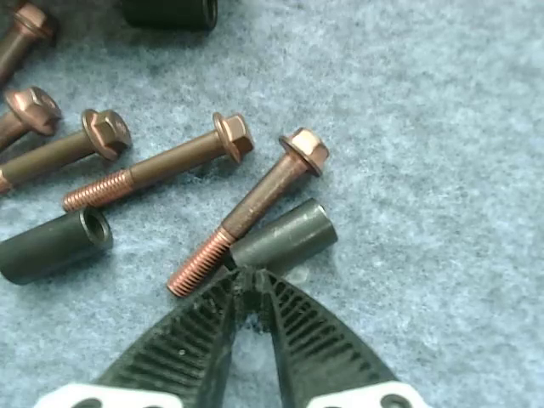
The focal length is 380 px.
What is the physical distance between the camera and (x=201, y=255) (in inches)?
5.32

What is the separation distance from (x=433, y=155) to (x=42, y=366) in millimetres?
162

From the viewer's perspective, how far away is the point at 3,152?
0.153m

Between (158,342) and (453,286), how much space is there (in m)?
0.099

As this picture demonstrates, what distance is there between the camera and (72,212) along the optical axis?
0.133m

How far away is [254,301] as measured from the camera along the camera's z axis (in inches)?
4.46

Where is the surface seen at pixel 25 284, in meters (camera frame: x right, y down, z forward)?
(-0.090, 0.028, 0.134)

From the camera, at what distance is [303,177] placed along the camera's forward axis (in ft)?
0.473

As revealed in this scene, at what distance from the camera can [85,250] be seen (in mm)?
131

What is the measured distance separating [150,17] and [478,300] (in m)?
0.160

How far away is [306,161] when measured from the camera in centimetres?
12.9

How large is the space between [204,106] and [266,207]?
0.049m

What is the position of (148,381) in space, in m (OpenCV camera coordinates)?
(-0.027, 0.036, 0.079)

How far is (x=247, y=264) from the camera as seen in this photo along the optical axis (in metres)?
0.125

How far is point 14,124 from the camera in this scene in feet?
0.466

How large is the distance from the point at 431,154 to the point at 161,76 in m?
0.109

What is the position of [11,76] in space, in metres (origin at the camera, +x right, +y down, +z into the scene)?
(-0.111, -0.053, 0.157)

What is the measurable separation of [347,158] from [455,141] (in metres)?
0.040
